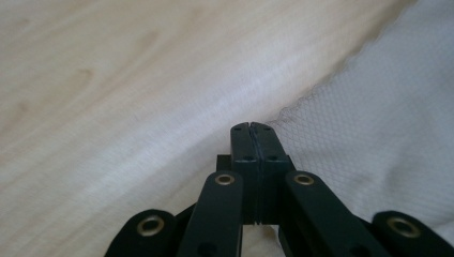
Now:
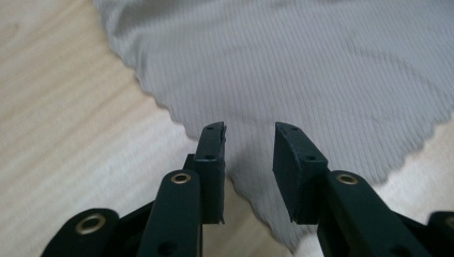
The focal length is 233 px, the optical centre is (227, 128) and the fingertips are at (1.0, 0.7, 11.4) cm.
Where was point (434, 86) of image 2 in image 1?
out of view
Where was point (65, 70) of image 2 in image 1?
[141, 135]
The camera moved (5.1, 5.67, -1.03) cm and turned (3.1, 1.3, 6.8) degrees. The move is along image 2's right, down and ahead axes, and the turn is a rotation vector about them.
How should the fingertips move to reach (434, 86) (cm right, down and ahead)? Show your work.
In image 1: out of view, so can't triangulate
Estimated depth: about 13.7 cm
Right of the camera = (x - centre x) * depth / focal length = (434 - 227) * 13.7 / 233 = 12.2 cm
Down from the camera = (y - centre y) * depth / focal length = (86 - 128) * 13.7 / 233 = -2.5 cm
From the fingertips = (right, down, depth) - fingertips = (12.2, -2.5, 13.7) - (1.0, 0.7, 11.4) = (11.2, -3.2, 2.3) cm
Would the fingertips close on that exact spot? no
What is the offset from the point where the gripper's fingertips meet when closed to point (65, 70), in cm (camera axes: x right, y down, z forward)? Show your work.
In image 1: (141, 135)
Lens distortion: small
Corrected for the turn = (141, 135) rotated by (-3.1, -1.3, -6.8) degrees = (137, 158)
Disparity in y = 158 - 70 = 88 px
Pixels from centre = 158 - 128 = 30 px
Depth = (focal length * move down - pixels from centre * move ahead) / disparity = (233 * 5.67 - 30 * (-1.03)) / 88 = (1321.11 - (-30.9)) / 88 = 1352.01 / 88 = 15.4 cm
Right of the camera = (x - centre x) * depth / focal length = (65 - 227) * 15.4 / 233 = -10.7 cm
Down from the camera = (y - centre y) * depth / focal length = (70 - 128) * 15.4 / 233 = -3.8 cm
From the fingertips = (right, down, depth) - fingertips = (-10.7, -3.8, 15.4) - (1.0, 0.7, 11.4) = (-11.7, -4.5, 4.0) cm
Would the fingertips close on that exact spot? no
